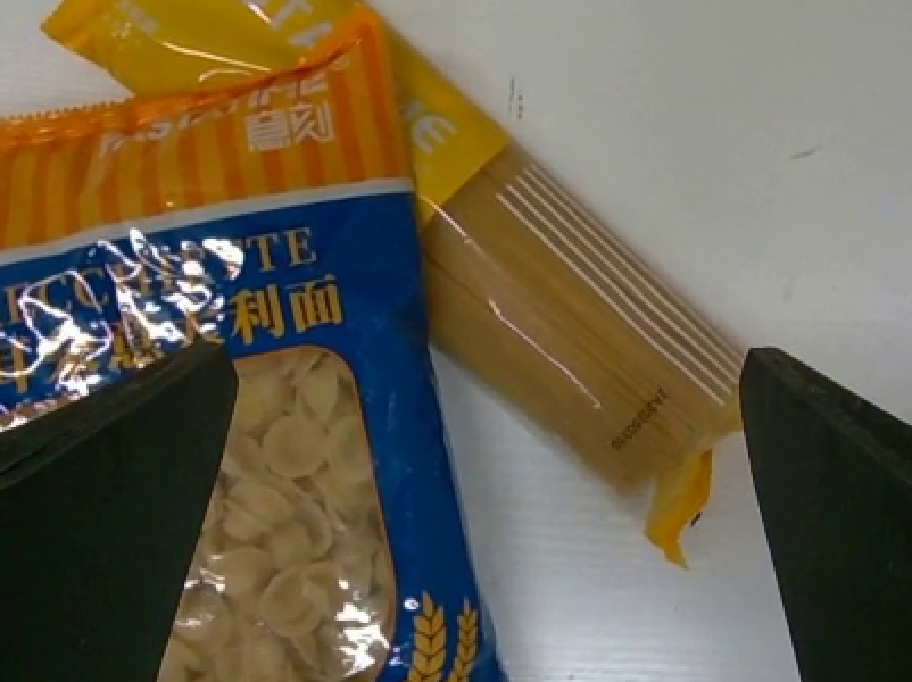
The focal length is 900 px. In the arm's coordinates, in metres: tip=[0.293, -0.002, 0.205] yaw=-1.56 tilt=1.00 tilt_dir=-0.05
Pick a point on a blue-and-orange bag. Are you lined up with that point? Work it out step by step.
Blue-and-orange bag: at (60, 246)
Going straight down, the gripper lands at: (459, 364)
Error right in the image ~ -0.123 m
Error up in the image ~ 0.034 m
Image right, in the arm's axes = (cos(yaw), sin(yaw)) = (cos(-1.56), sin(-1.56)) = (0.011, -1.000)
Image up, in the arm's axes = (-sin(yaw), cos(yaw)) = (1.000, 0.011)
Move = error right * image right + error up * image up = -0.123 * (0.011, -1.000) + 0.034 * (1.000, 0.011) = (0.033, 0.123) m
Target = tip + move = (0.293, -0.002) + (0.033, 0.123) = (0.326, 0.121) m
Distance to move = sqrt(0.033**2 + 0.123**2) = 0.127 m
Lined up (within 0.02 m)? 0.127 >= 0.02, so no
